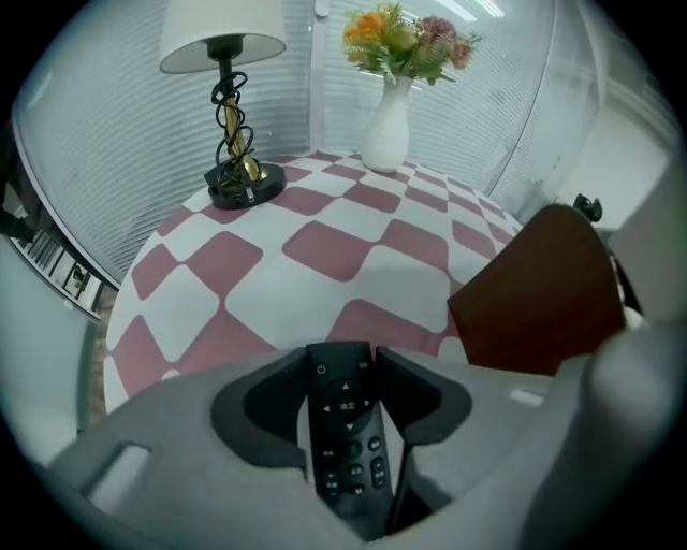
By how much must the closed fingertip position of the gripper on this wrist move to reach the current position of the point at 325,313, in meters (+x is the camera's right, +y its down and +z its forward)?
(-0.021, -0.021, 0.015)

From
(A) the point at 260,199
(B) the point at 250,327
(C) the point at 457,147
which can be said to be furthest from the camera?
(C) the point at 457,147

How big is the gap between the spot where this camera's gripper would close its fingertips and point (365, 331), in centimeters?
1.6

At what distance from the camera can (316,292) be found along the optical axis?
5.33 inches

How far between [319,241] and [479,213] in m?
0.34

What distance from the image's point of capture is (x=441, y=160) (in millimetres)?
531

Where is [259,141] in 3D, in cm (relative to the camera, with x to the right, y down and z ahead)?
(-21.6, -34.1, 32.7)

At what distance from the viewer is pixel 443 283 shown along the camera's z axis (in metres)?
0.15

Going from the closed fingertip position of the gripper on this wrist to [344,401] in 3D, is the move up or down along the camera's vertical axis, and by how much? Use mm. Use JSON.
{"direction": "down", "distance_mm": 21}

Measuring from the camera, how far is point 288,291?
0.13 m

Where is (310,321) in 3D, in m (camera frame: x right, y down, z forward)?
(-0.024, 0.038, 0.120)

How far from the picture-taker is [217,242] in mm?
161

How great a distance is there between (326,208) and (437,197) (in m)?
0.23

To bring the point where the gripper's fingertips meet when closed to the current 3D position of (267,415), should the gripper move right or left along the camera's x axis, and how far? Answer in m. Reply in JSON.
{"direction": "left", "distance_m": 0.039}

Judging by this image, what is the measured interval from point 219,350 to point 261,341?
0.114 ft

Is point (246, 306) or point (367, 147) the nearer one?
point (246, 306)

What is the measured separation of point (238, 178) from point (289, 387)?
0.24m

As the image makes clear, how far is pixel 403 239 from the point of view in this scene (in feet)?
0.62

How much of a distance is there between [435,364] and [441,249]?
0.16 meters

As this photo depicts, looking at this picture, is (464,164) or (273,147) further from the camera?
(464,164)

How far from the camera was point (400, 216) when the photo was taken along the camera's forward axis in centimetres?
21.8

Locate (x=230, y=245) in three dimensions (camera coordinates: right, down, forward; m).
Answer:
(-0.125, -0.030, 0.159)

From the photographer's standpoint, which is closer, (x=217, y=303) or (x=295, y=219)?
(x=217, y=303)

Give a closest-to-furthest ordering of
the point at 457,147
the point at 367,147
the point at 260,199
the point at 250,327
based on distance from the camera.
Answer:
the point at 250,327 → the point at 260,199 → the point at 367,147 → the point at 457,147

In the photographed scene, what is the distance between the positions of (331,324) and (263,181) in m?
0.23

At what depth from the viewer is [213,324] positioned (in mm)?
108

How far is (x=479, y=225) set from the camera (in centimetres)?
24.0
